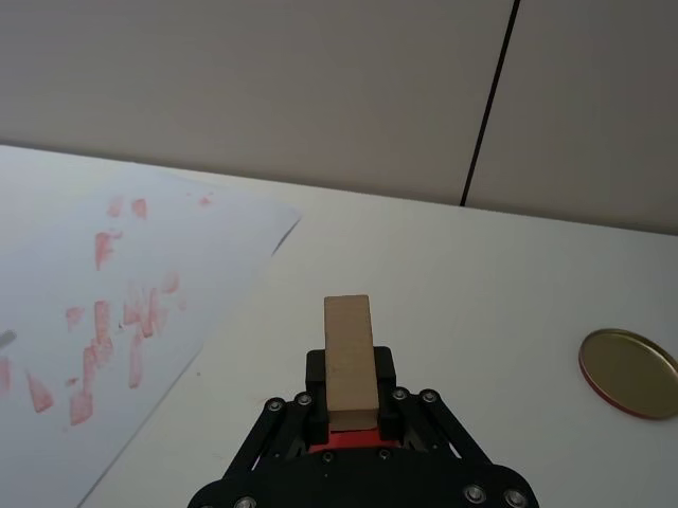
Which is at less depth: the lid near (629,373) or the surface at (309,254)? It's the lid near (629,373).
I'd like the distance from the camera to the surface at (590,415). Close to 25.2cm.
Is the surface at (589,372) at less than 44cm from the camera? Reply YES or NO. YES
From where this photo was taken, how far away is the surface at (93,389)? Estimated at 26.4cm.
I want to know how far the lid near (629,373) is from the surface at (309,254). About 23.9cm, straight-line.
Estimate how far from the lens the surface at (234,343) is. 28.9cm.
